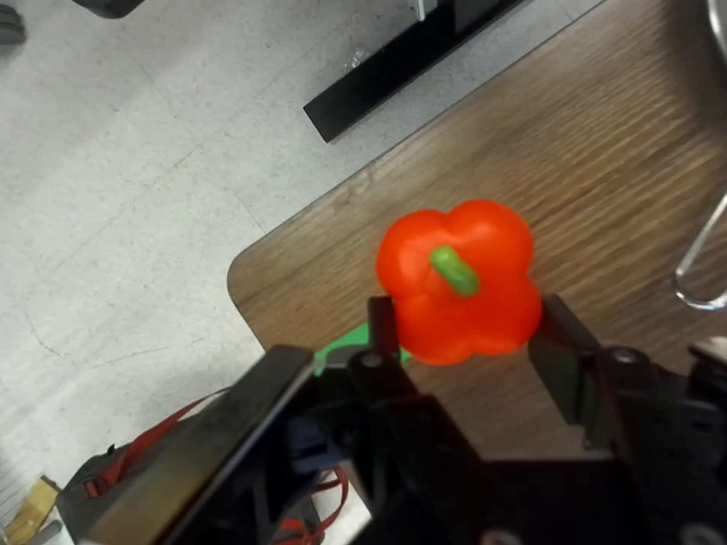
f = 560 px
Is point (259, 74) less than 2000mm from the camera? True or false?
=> True
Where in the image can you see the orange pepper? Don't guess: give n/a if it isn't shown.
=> (469, 306)
